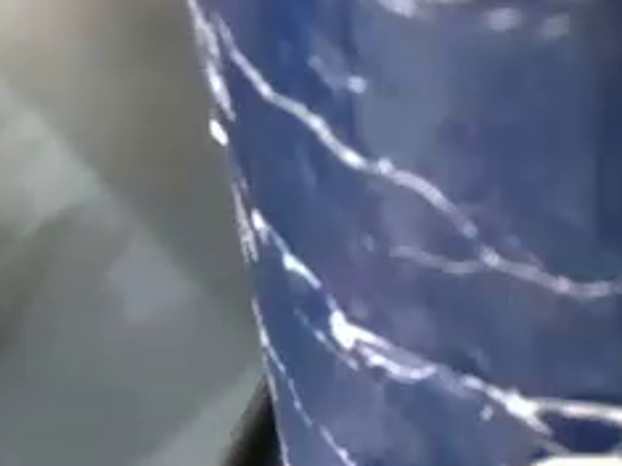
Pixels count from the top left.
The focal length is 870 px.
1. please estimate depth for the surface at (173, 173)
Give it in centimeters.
Approximately 25.6 cm.
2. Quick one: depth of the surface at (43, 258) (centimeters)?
Approximately 24.3 cm.
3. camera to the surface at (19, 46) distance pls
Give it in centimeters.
Approximately 30.8 cm.
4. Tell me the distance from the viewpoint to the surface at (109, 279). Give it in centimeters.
Approximately 23.5 cm.
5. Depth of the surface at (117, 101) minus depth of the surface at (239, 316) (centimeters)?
Approximately 6.3 cm.
